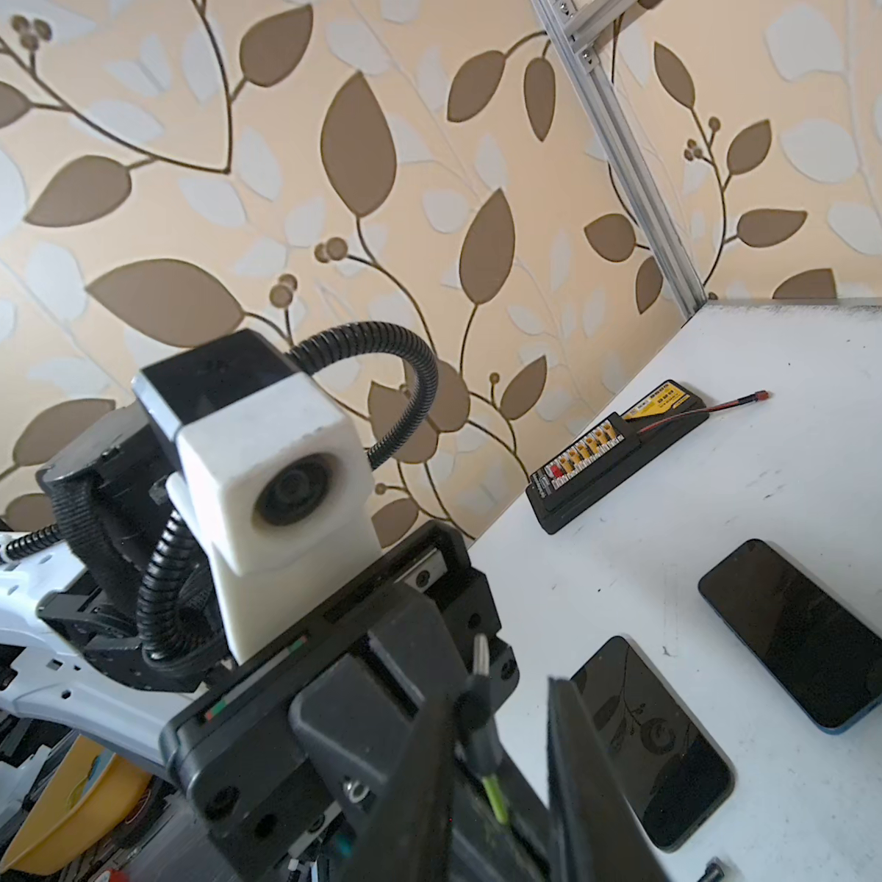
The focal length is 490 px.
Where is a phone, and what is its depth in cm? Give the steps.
Position in the image: (832, 663)
Endpoints: (764, 664), (835, 602)
Apparent size = sqrt((835 - 764)^2 + (664 - 602)^2) = 94 px
Real size: about 7.0 cm
Distance from the camera = focal length * real size / apparent size = 490 * 7.0 / 94 = 36.5 cm
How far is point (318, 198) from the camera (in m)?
0.622
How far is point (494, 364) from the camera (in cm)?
76.9
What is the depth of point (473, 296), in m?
0.732
